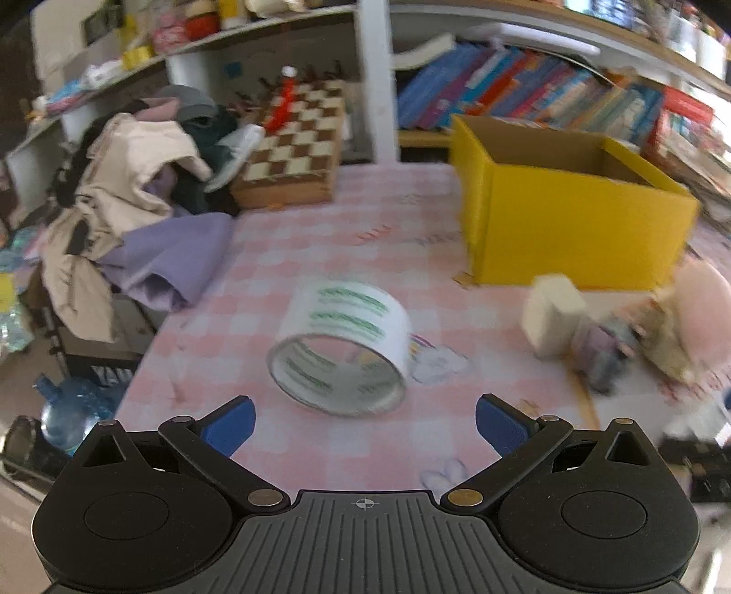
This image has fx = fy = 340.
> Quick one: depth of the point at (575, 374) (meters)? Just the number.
0.222
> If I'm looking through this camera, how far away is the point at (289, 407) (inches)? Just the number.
8.9
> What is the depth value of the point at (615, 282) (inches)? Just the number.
11.1
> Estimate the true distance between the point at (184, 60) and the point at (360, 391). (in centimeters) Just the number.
75.5
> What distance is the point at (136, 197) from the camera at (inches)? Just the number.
12.5
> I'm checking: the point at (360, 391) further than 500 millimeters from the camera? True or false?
False
